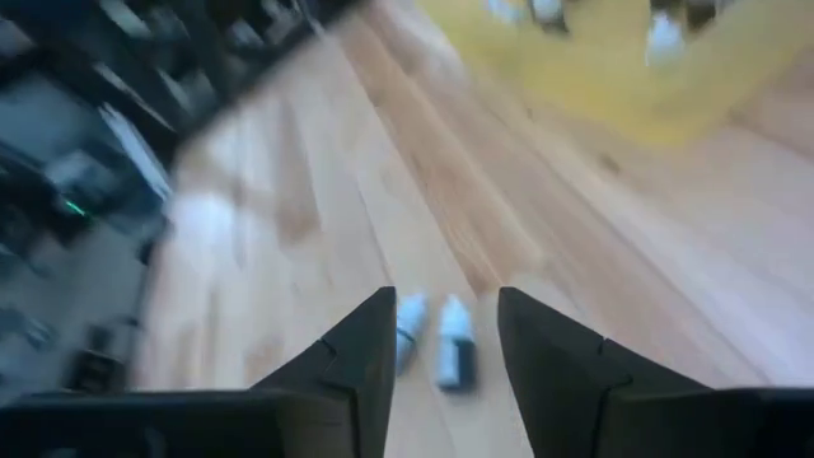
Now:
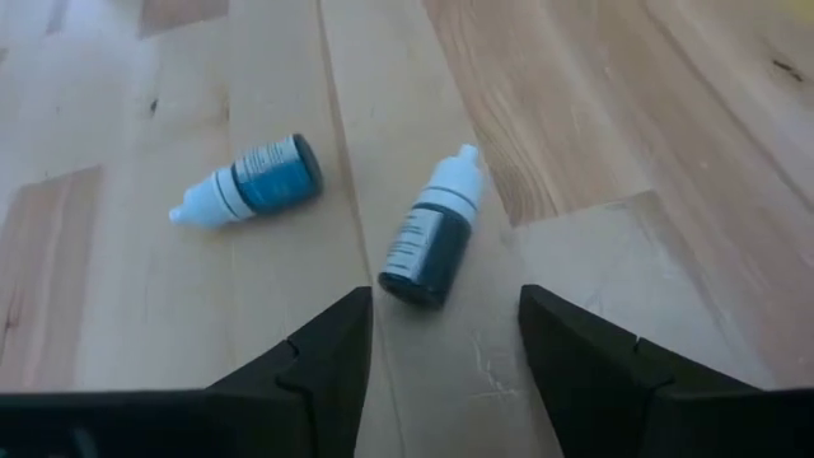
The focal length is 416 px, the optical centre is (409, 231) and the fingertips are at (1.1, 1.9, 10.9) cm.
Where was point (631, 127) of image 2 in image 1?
[532, 227]
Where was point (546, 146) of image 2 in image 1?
[487, 247]
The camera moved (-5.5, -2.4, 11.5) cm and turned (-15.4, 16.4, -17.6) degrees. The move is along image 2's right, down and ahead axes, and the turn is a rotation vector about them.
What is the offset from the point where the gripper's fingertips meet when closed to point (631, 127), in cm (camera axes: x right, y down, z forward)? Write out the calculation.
Same point in image 1: (532, 227)
Lens distortion: small
Without the rotation = (532, 227) rotated by (15.4, -16.4, 17.6) degrees = (425, 135)
Shift in x = 425 - 631 = -206 px
Pixels from centre = 425 - 409 = 16 px
Depth = (focal length × move right - pixels from centre × move ahead) / shift = (416 × (-5.5) - 16 × 11.5) / (-206) = (-2288 - 184) / (-206) = -2472 / (-206) = 12.0 cm
Right of the camera = (x - centre x) × depth / focal length = (631 - 409) × 12.0 / 416 = 6.4 cm
Down from the camera = (y - centre y) × depth / focal length = (127 - 231) × 12.0 / 416 = -3.0 cm
Offset = (right, down, depth) - fingertips = (6.4, -3.0, 12.0) - (1.1, 1.9, 10.9) = (5.3, -4.9, 1.1) cm
Between the fingers? no
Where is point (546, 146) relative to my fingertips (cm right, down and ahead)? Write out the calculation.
Same point in image 1: (487, 247)
Lens distortion: small
Without the rotation = (487, 247) rotated by (15.4, -16.4, 17.6) degrees = (377, 140)
Shift in x = 377 - 546 = -169 px
Pixels from centre = 377 - 409 = -32 px
Depth = (focal length × move right - pixels from centre × move ahead) / shift = (416 × (-5.5) - (-32) × 11.5) / (-169) = (-2288 - (-368)) / (-169) = -1920 / (-169) = 11.4 cm
Right of the camera = (x - centre x) × depth / focal length = (546 - 409) × 11.4 / 416 = 3.8 cm
Down from the camera = (y - centre y) × depth / focal length = (146 - 231) × 11.4 / 416 = -2.3 cm
Offset = (right, down, depth) - fingertips = (3.8, -2.3, 11.4) - (1.1, 1.9, 10.9) = (2.7, -4.2, 0.5) cm
Between the fingers? no
